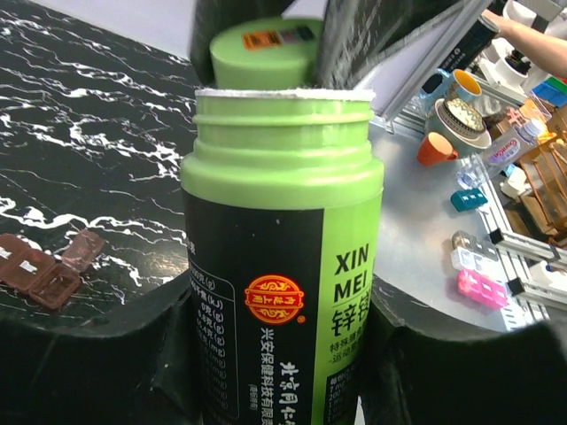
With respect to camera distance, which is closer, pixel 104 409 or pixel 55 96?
pixel 104 409

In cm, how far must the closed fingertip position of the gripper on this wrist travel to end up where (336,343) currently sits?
7.1

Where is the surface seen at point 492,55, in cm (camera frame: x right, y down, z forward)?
(73.1, -56.6, 120.4)

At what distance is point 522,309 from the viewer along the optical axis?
2.007 ft

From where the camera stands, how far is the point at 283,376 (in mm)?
79

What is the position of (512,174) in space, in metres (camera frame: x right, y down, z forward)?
(1.687, -0.303, 2.534)

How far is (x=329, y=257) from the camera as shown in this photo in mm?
71

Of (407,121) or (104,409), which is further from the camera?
(407,121)

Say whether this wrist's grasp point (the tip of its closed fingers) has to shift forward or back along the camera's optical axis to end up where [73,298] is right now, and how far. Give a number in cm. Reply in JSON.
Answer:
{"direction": "forward", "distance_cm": 20.2}

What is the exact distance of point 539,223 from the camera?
2.205 m

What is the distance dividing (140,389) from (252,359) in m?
0.024

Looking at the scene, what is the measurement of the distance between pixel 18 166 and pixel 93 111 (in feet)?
0.437

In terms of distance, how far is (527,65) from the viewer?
115.6 cm

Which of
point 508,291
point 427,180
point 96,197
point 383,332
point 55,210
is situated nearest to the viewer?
point 383,332

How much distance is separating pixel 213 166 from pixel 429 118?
822 mm

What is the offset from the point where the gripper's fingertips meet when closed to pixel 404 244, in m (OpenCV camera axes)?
(0.206, 0.030, 0.438)

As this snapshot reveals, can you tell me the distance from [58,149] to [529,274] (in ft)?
2.756

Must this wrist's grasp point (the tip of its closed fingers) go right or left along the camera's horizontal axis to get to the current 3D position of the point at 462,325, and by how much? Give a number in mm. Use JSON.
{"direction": "right", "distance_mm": 40}

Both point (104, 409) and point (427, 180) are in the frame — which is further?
point (427, 180)

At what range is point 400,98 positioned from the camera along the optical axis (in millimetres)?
768

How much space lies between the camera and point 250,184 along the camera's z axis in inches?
2.57

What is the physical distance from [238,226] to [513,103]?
1.456m

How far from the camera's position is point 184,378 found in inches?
3.71

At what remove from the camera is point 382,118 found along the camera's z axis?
80.1 centimetres

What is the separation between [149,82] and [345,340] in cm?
59.8

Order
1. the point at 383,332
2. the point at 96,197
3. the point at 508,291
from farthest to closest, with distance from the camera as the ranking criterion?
the point at 508,291 > the point at 96,197 > the point at 383,332

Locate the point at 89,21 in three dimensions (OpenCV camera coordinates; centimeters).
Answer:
(-34.1, -34.0, 59.7)
